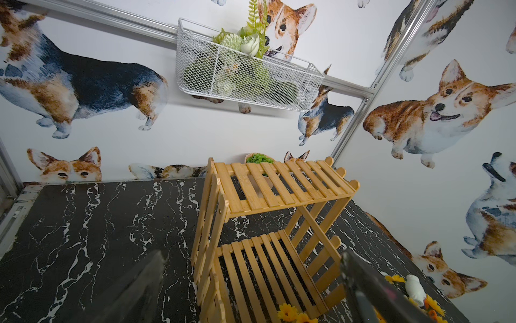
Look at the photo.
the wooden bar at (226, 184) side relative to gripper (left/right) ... Left
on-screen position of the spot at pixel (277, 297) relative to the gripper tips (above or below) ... Below
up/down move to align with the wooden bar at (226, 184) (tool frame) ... Down 6.9 centimeters
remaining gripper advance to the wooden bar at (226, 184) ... 16.5 centimeters
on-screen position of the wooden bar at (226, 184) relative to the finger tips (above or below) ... Above
